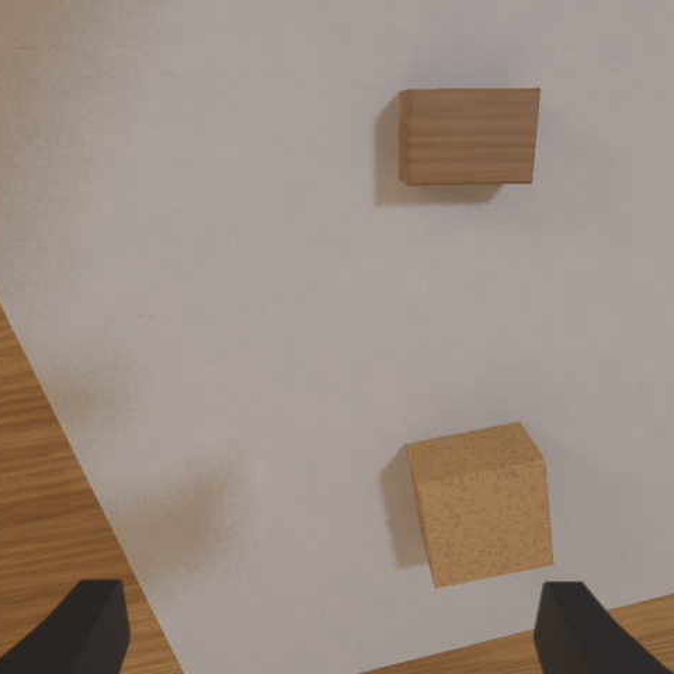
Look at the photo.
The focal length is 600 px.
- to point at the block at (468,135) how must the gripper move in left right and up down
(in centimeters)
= right 5.0, then up 5.7
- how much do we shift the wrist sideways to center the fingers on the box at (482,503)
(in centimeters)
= right 6.6
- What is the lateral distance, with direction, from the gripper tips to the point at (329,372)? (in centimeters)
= left 0.7
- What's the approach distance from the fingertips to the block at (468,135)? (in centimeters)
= 17.6
